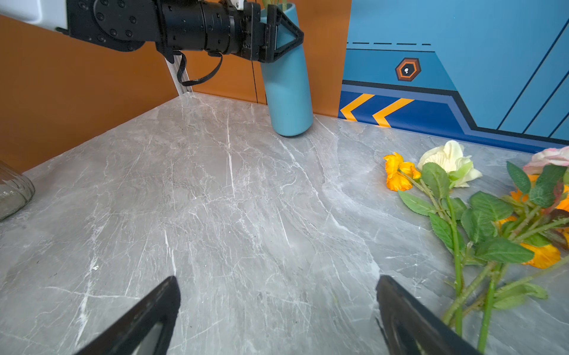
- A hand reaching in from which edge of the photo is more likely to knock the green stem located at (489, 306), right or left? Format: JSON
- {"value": "right"}
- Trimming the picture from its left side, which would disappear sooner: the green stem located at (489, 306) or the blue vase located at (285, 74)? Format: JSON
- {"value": "the blue vase"}
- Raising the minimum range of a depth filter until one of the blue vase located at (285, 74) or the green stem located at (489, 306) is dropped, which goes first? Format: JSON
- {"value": "the green stem"}
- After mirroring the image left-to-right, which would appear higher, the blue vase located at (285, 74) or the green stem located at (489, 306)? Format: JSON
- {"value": "the blue vase"}
